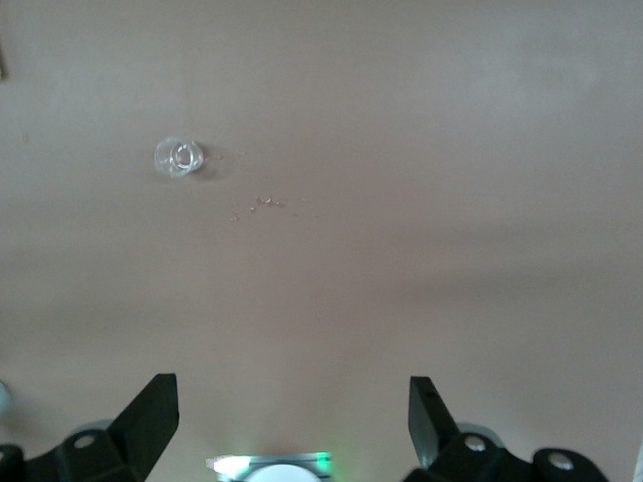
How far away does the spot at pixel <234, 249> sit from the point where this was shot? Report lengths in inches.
23.6

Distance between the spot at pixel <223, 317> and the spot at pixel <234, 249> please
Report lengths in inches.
4.5

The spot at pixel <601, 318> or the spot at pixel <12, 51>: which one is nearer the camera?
spot at pixel <12, 51>

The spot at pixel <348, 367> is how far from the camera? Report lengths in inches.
25.9

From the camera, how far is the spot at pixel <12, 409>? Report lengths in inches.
25.7

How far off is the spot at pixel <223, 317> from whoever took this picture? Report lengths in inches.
24.7

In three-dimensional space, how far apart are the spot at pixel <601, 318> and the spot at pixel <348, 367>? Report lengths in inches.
16.9

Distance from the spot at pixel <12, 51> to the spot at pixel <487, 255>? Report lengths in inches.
28.7

